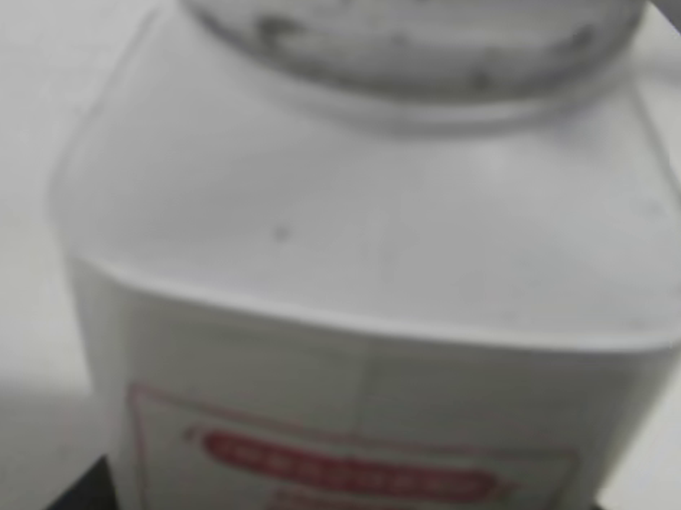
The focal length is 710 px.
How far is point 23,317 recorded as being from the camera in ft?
0.511

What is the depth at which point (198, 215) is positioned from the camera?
0.613ft

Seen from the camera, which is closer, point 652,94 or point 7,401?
point 7,401

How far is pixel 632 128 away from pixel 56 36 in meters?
0.218

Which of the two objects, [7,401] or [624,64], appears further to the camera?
[624,64]

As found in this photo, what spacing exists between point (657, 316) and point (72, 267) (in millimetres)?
154

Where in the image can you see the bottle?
(385,296)

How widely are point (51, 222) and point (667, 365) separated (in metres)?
0.161

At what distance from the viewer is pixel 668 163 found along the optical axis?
265mm

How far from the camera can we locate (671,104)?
30.6 cm

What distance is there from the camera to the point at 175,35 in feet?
0.882

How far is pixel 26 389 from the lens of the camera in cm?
14.3

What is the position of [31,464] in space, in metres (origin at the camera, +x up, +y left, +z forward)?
(-0.039, 0.058, 0.131)

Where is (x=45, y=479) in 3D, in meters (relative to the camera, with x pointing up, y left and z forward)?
(-0.042, 0.055, 0.129)

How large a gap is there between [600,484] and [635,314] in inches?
2.28

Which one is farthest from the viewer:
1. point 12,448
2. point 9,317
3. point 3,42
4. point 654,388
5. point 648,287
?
point 3,42

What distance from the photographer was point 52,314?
0.518 feet

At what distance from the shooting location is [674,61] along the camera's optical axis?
0.341 metres
